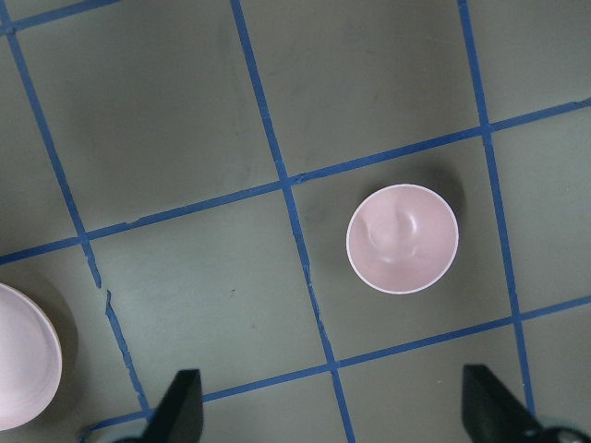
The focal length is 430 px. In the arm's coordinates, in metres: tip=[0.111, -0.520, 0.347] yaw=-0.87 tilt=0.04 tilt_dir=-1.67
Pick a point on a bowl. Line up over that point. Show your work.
Bowl: at (403, 235)
Spot straight below the gripper: (302, 233)
Offset right in the picture ≈ 0.119 m
Offset up in the picture ≈ -0.005 m
Picture right, in the arm's axes = (cos(yaw), sin(yaw)) = (cos(-0.87), sin(-0.87)) = (0.645, -0.764)
Picture up, in the arm's axes = (-sin(yaw), cos(yaw)) = (0.764, 0.645)
Move = offset right × picture right + offset up × picture up = 0.119 × (0.645, -0.764) + (-0.005) × (0.764, 0.645) = (0.073, -0.094) m
Goal = tip + move = (0.111, -0.520) + (0.073, -0.094) = (0.184, -0.614) m
Distance to move = √(0.073² + (-0.094)²) = 0.119 m
Lined up to begin with (within 0.02 m)? 0.119 ≥ 0.02, so no
